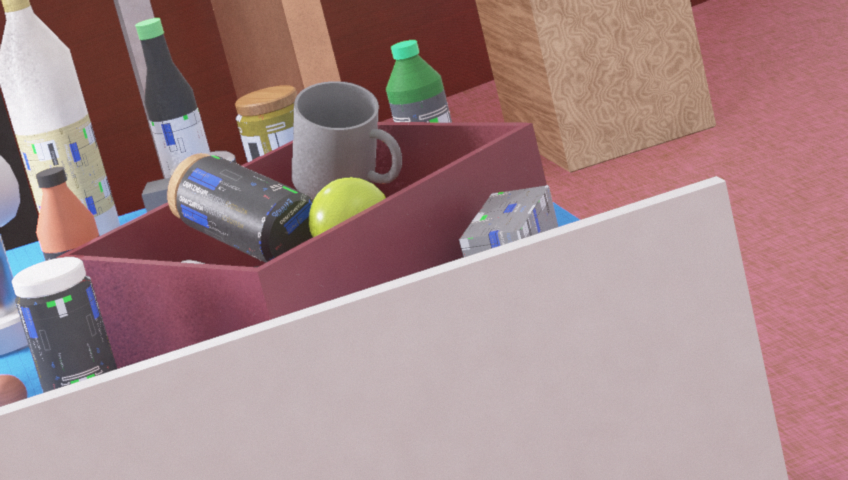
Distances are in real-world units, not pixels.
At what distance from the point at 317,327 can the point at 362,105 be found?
23.07 inches

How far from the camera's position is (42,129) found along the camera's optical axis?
279.4 cm

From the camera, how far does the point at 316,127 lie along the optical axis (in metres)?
2.48

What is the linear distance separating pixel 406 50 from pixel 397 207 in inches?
19.36

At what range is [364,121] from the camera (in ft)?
8.39

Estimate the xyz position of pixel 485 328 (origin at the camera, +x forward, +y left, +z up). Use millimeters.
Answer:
(2045, -52, -75)

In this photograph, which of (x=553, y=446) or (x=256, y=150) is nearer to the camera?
(x=553, y=446)

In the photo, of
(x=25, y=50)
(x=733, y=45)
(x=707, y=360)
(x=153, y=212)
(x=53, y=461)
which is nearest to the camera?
(x=53, y=461)

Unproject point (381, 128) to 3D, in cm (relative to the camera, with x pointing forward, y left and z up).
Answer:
(259.6, 4.6, 12.0)

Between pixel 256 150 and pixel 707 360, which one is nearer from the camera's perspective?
pixel 707 360

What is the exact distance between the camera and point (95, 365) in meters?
2.25

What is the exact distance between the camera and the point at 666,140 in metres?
4.89

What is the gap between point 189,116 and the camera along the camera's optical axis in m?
2.89

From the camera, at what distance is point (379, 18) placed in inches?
219.48

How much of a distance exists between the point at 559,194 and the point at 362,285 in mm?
2467

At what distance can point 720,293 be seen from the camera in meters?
2.10

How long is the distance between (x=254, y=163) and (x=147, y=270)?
30.2 cm
